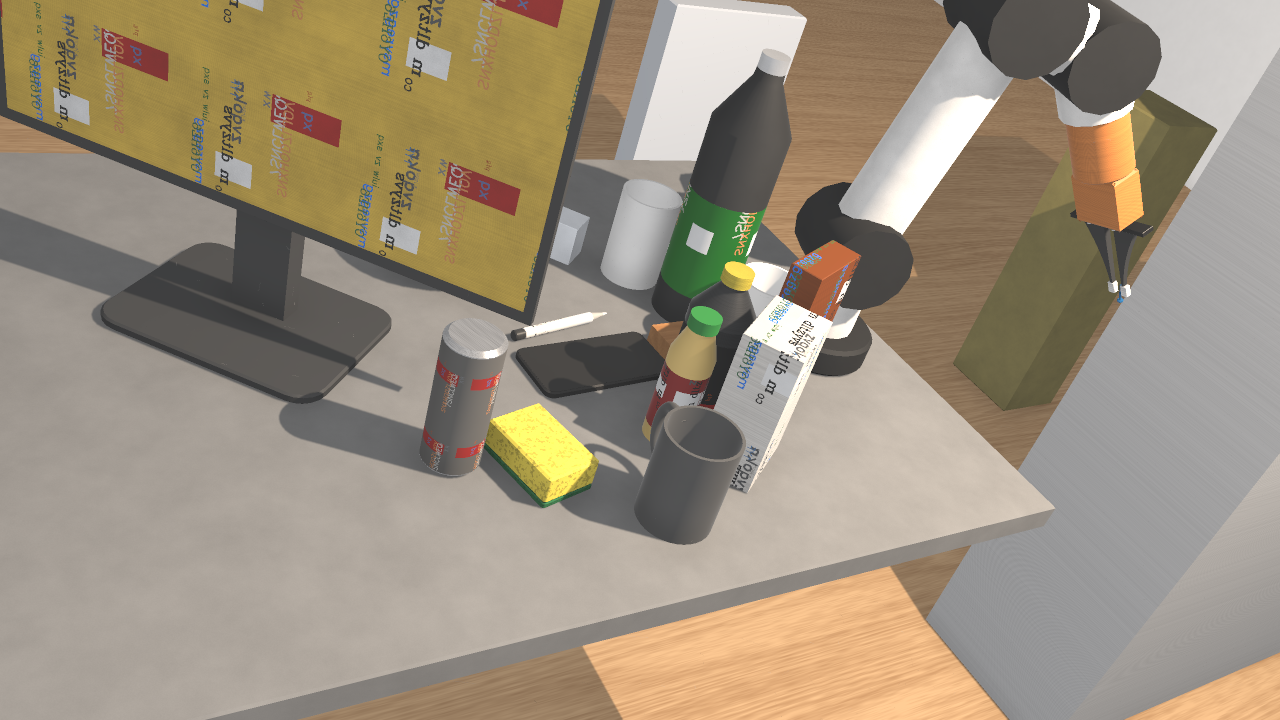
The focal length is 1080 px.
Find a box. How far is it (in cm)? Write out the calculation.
Location: (769, 380)
Endpoints: (726, 378), (794, 408)
Size in the image = sqrt((794 - 726)**2 + (408 - 378)**2) = 74 px
Physical size ~ 6.8 cm
Distance from the camera = focal length * physical size / size in the image = 1080 * 6.8 / 74 = 99.2 cm
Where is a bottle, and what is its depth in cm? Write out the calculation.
Location: (727, 187)
Endpoints: (692, 176), (768, 201)
Size in the image = sqrt((768 - 692)**2 + (201 - 176)**2) = 80 px
Physical size ~ 8.5 cm
Distance from the camera = focal length * physical size / size in the image = 1080 * 8.5 / 80 = 114.8 cm
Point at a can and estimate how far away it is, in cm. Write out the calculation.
Location: (462, 396)
Endpoints: (448, 475), (479, 319)
Size in the image = sqrt((479 - 448)**2 + (475 - 319)**2) = 159 px
Physical size ~ 13.9 cm
Distance from the camera = focal length * physical size / size in the image = 1080 * 13.9 / 159 = 94.4 cm
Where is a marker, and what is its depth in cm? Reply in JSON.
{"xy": [554, 325], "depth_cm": 112.9}
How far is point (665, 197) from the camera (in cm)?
124.9
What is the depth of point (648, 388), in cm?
110.0
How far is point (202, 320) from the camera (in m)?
0.98
